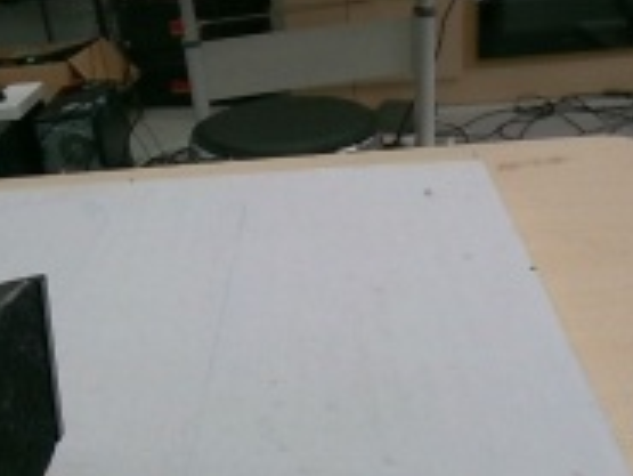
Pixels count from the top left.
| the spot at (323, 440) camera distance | 0.223m |
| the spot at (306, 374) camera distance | 0.253m |
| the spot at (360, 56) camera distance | 1.844m |
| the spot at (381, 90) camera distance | 2.481m |
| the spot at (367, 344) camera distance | 0.266m |
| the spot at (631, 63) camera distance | 2.557m |
